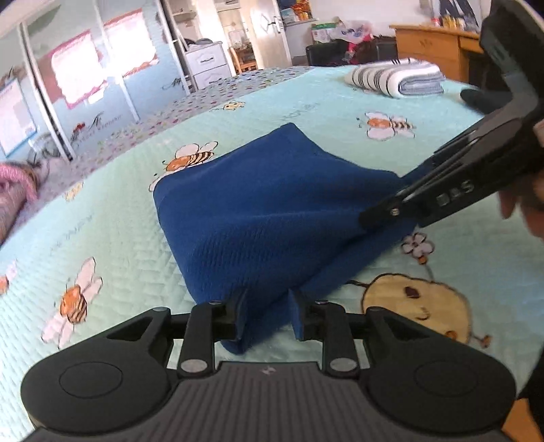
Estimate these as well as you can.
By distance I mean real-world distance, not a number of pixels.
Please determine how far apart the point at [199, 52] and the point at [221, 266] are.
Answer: 2.46 m
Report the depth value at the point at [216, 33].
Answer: 3.05 m
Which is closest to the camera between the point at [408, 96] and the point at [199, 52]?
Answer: the point at [408, 96]
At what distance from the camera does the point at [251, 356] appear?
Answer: 0.16 m
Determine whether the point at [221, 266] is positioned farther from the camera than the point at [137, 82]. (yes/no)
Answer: no
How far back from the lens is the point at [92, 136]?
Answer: 1.73 m
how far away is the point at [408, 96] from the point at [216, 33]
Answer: 3.97 m
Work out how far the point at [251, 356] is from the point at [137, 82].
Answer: 2.40 m
